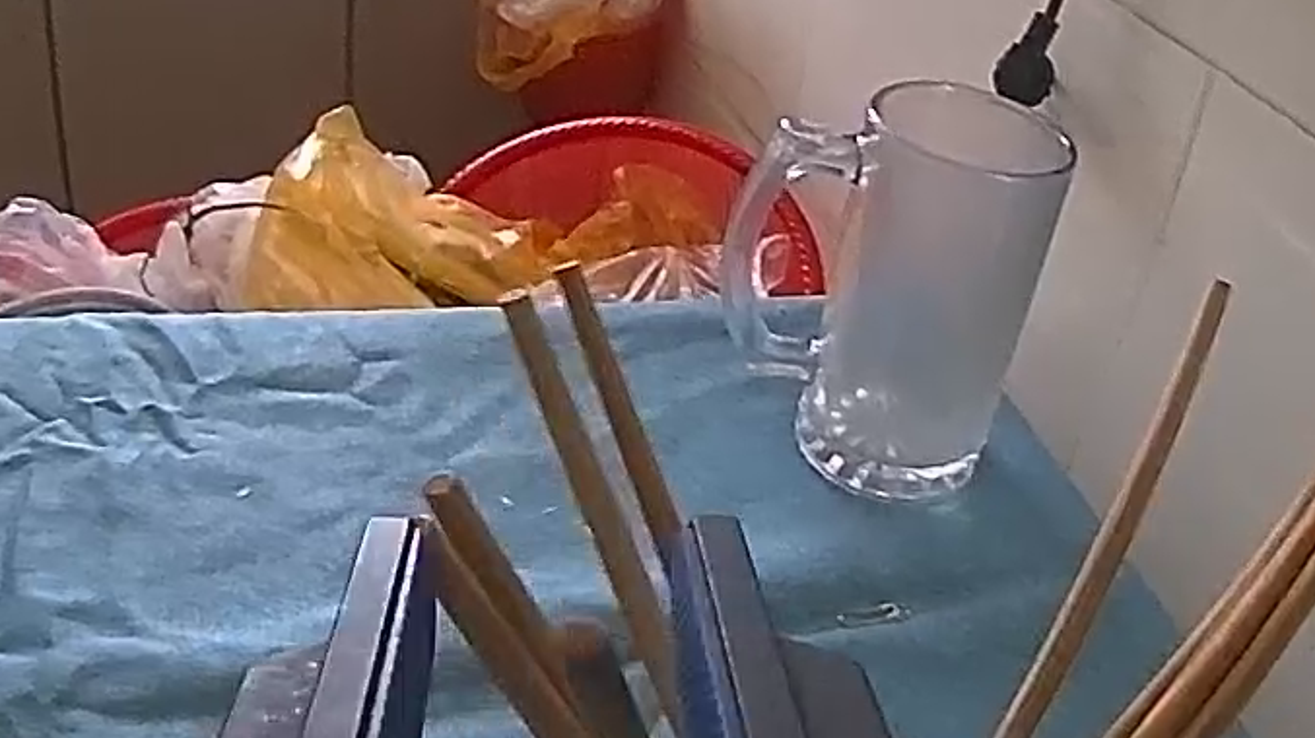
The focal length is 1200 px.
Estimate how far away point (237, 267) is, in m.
0.82
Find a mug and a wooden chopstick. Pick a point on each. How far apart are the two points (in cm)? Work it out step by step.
Mug: at (958, 183), depth: about 39.9 cm
Wooden chopstick: at (1055, 655), depth: about 22.1 cm
Gap in the image plane: about 11.2 cm
Depth gap = 39.9 - 22.1 = 17.8 cm
Straight-line distance = sqrt(gap in the image plane^2 + depth gap^2) = sqrt(11.2^2 + 17.8^2) = 21.0 cm
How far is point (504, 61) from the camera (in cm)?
125.2
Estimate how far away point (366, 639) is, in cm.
10.3
